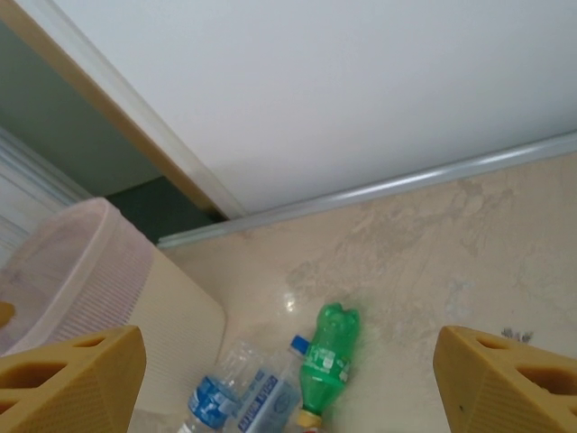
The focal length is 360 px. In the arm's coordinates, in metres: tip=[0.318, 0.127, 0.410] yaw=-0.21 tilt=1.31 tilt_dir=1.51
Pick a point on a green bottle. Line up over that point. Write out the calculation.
Green bottle: at (329, 354)
Where the gripper would land: below the image
Offset right in the image ≈ -0.132 m
Offset up in the image ≈ 0.160 m
Image right, in the arm's axes = (cos(yaw), sin(yaw)) = (cos(-0.21), sin(-0.21)) = (0.978, -0.208)
Image up, in the arm's axes = (-sin(yaw), cos(yaw)) = (0.208, 0.978)
Move = offset right × image right + offset up × image up = -0.132 × (0.978, -0.208) + 0.160 × (0.208, 0.978) = (-0.096, 0.184) m
Target = tip + move = (0.318, 0.127) + (-0.096, 0.184) = (0.222, 0.311) m
Distance to move = √((-0.096)² + 0.184²) = 0.208 m
Lined up before moving (within 0.02 m)? 0.208 ≥ 0.02, so no
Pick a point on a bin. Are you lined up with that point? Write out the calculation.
Bin: at (86, 271)
Where the gripper would land: below the image
Offset right in the image ≈ -0.342 m
Offset up in the image ≈ 0.214 m
Image right, in the arm's axes = (cos(yaw), sin(yaw)) = (cos(-0.21), sin(-0.21)) = (0.978, -0.208)
Image up, in the arm's axes = (-sin(yaw), cos(yaw)) = (0.208, 0.978)
Move = offset right × image right + offset up × image up = -0.342 × (0.978, -0.208) + 0.214 × (0.208, 0.978) = (-0.290, 0.280) m
Target = tip + move = (0.318, 0.127) + (-0.290, 0.280) = (0.028, 0.407) m
Distance to move = √((-0.290)² + 0.280²) = 0.403 m
Lined up (within 0.02 m)? 0.403 ≥ 0.02, so no
